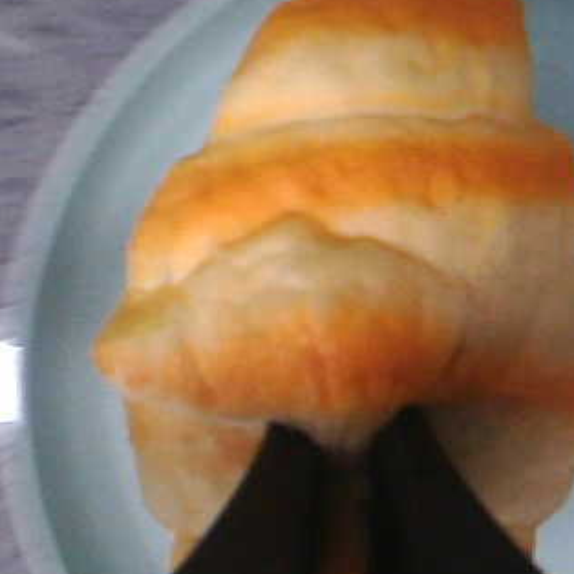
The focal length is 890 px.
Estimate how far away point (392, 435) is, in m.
0.103
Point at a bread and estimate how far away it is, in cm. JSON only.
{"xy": [359, 255], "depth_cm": 11.1}
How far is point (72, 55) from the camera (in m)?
0.195
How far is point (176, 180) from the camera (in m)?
0.125
